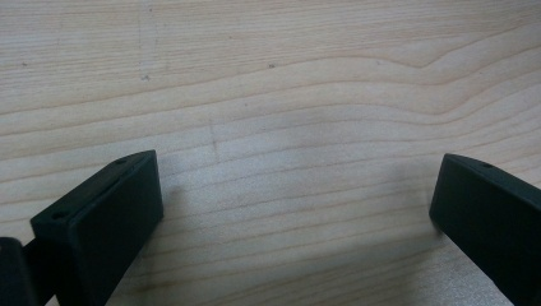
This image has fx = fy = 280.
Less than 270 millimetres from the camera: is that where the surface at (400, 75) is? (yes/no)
Yes
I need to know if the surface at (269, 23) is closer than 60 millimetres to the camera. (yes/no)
No
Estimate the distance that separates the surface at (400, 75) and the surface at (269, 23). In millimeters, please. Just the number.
67
